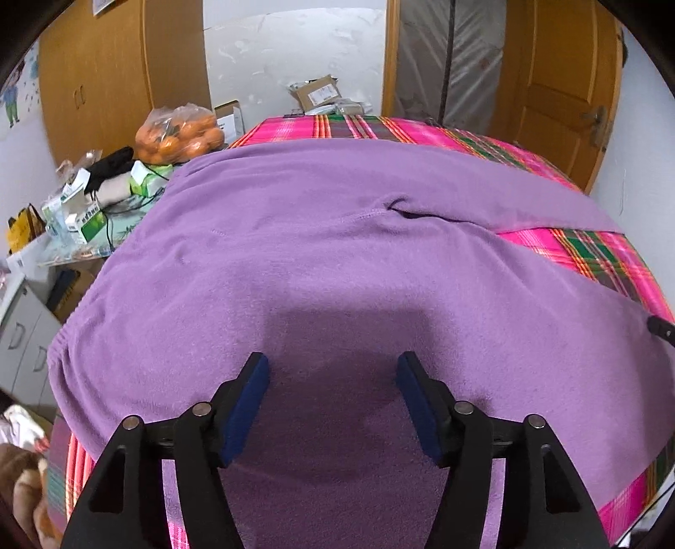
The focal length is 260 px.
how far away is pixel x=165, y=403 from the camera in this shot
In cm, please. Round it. 10 centimeters.
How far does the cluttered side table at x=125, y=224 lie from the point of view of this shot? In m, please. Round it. 0.45 meters.
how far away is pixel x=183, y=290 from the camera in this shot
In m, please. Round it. 0.14 meters.
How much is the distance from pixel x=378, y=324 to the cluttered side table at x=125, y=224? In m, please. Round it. 0.63 meters.
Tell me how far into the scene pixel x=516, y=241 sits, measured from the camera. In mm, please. 197 millimeters.
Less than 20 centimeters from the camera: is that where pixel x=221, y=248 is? Yes.
